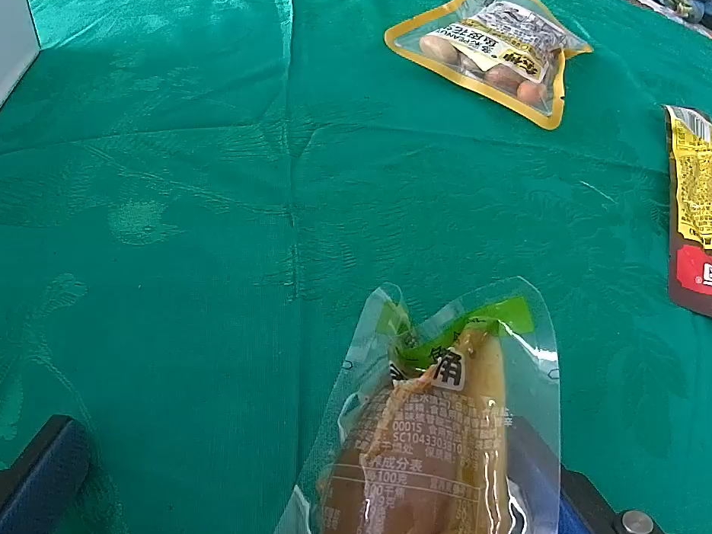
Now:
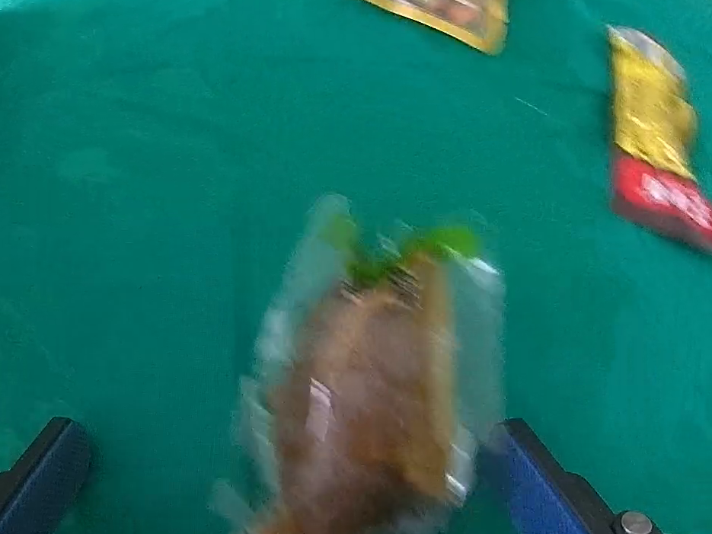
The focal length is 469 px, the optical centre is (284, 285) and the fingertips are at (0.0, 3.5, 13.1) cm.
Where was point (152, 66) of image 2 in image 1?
[211, 120]
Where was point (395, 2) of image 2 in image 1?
[461, 74]
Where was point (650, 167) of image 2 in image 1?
[703, 250]
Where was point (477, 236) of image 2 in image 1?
[533, 312]
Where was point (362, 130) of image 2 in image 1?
[427, 205]
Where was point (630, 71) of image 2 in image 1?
[685, 152]
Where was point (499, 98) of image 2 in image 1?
[559, 177]
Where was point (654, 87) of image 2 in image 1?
[706, 167]
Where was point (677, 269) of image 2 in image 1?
out of view
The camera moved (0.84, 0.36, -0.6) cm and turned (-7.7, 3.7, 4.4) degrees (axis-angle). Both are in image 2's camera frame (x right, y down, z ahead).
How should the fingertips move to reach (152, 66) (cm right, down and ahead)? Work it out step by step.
Same point in image 1: (211, 120)
Lens distortion: too large to triangulate
Depth by eye ≈ 18.2 cm
Right of the camera ≈ -5.7 cm
Down from the camera ≈ -9.5 cm
Offset = (right, down, depth) - fingertips = (-5.7, -9.5, 18.2) - (0.0, 3.5, 13.1) = (-5.7, -13.0, 5.1) cm
Between the fingers? no
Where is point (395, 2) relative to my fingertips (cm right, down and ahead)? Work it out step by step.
Same point in image 1: (461, 74)
Lens distortion: too large to triangulate
Depth by eye ≈ 19.3 cm
Right of the camera ≈ 5.4 cm
Down from the camera ≈ -13.7 cm
Offset = (right, down, depth) - fingertips = (5.4, -13.7, 19.3) - (0.0, 3.5, 13.1) = (5.4, -17.2, 6.2) cm
Between the fingers? no
